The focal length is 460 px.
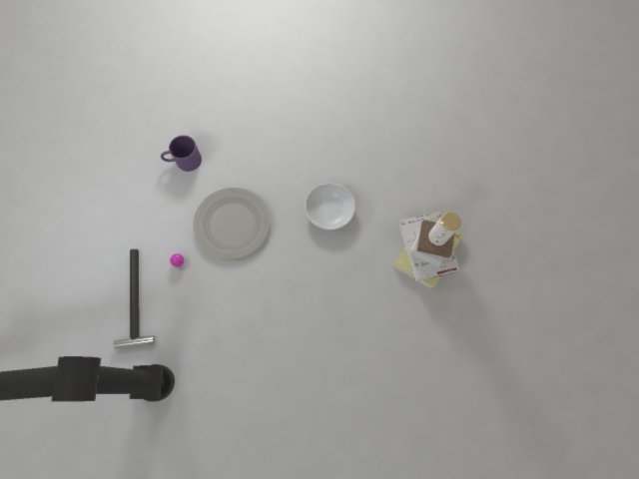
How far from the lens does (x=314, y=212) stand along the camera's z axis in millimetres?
1469

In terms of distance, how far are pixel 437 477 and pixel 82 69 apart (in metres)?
1.757

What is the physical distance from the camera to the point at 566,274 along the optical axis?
4.697ft

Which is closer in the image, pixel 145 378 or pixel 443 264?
pixel 145 378

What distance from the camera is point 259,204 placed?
1.467 metres

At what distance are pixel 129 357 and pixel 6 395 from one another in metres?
0.408

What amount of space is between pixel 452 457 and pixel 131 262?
1.084m

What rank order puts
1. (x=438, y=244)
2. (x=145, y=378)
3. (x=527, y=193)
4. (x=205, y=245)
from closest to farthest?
(x=145, y=378)
(x=438, y=244)
(x=205, y=245)
(x=527, y=193)

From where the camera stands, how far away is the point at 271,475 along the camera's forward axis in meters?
1.233

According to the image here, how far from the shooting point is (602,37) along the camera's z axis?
173.1 centimetres

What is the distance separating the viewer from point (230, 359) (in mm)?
1326

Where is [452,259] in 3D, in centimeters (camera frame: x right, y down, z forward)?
(39.8, 6.1, 136.5)

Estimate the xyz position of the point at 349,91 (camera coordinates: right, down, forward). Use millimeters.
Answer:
(108, -528, 1628)

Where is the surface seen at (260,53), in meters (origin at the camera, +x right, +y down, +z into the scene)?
(-0.217, -0.681, 1.670)

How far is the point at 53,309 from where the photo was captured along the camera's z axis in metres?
1.359

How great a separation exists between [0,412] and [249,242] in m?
0.829

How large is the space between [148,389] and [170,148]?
730 mm

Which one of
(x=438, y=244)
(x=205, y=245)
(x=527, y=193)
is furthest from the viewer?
(x=527, y=193)

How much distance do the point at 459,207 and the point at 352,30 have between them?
786 mm

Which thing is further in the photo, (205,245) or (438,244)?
(205,245)

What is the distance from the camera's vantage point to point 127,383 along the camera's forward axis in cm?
105.0

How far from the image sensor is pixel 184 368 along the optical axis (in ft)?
4.315
